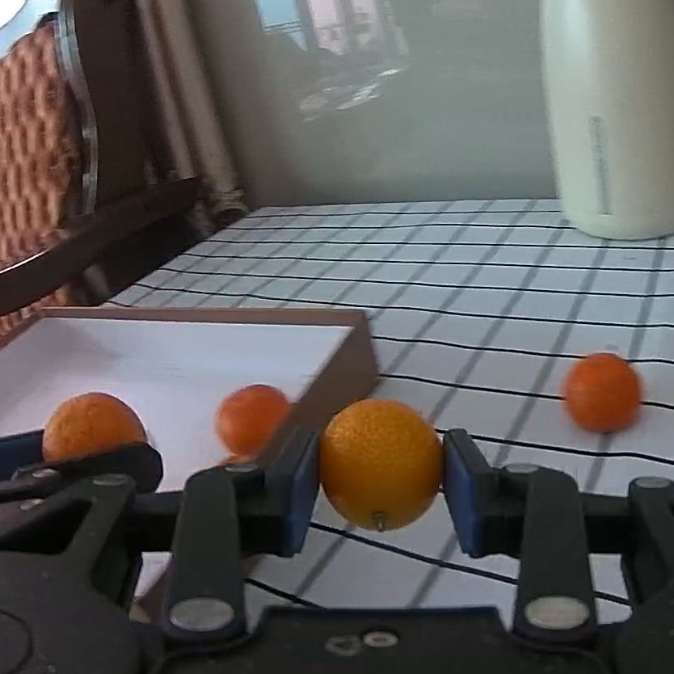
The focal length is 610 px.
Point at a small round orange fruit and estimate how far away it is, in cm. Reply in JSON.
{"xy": [380, 452], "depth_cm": 12.9}
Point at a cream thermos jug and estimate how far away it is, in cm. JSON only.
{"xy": [622, 95], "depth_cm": 41.3}
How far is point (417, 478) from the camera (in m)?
0.127
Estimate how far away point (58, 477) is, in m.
0.146
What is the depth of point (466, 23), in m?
0.579
